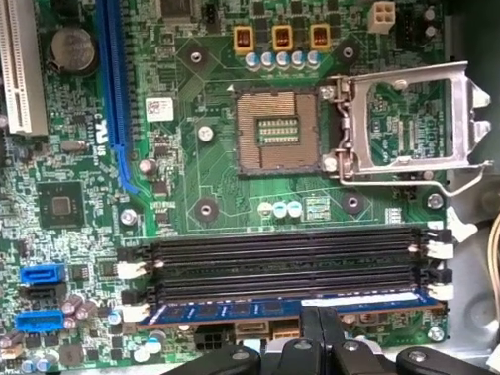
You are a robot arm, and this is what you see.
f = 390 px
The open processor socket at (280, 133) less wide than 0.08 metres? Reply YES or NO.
YES
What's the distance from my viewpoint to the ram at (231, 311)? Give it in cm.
Depth: 18.6 centimetres.
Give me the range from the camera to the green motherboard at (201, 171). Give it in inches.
About 7.7 inches from the camera.
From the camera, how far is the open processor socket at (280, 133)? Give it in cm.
That's 19.5 centimetres.
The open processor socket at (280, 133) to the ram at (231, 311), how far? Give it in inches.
Close to 3.5 inches.
